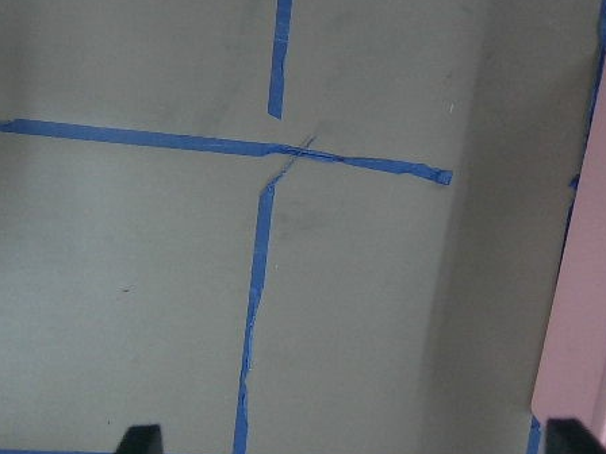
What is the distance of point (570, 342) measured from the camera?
455 mm

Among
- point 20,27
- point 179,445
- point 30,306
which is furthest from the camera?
point 179,445

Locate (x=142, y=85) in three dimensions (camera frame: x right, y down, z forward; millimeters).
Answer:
(-108, -95, 421)

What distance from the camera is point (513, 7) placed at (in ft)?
1.459

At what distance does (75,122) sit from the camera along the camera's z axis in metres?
0.420

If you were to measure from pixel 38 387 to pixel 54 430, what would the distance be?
0.035 metres

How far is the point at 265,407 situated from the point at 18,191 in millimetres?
234

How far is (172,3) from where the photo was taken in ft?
1.358

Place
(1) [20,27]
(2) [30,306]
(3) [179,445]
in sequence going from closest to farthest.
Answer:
(1) [20,27]
(2) [30,306]
(3) [179,445]

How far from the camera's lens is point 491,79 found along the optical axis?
45.2 centimetres

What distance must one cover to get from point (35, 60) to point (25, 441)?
0.269 m

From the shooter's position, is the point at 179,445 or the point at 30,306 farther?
the point at 179,445

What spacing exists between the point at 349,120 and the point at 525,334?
0.218m

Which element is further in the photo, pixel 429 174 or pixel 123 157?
pixel 429 174

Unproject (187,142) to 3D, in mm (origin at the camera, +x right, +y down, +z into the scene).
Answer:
(-80, -58, 432)

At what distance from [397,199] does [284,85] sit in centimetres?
11.5

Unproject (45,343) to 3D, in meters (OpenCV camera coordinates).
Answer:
(-0.181, 0.082, 0.443)

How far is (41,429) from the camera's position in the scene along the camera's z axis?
1.488 feet

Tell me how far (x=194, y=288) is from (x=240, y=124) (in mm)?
121

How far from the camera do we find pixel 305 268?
18.05 inches

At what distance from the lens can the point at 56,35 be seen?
0.408 meters

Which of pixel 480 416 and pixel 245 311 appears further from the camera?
pixel 480 416

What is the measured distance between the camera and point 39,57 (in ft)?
1.343
